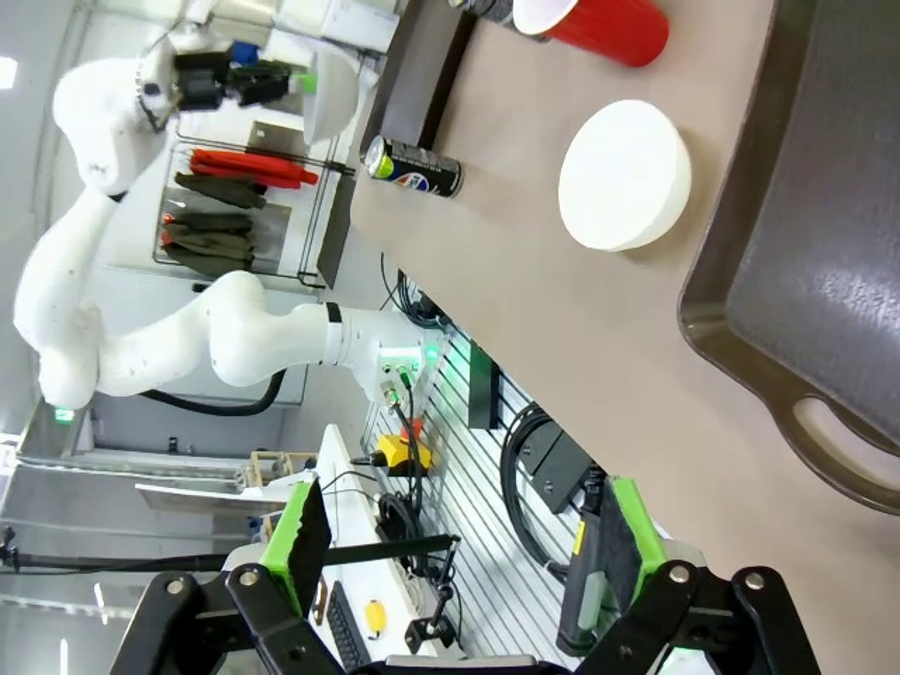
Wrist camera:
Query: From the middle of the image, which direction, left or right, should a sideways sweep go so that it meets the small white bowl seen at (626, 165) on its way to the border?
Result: right
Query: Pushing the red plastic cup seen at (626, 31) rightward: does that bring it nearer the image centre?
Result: no
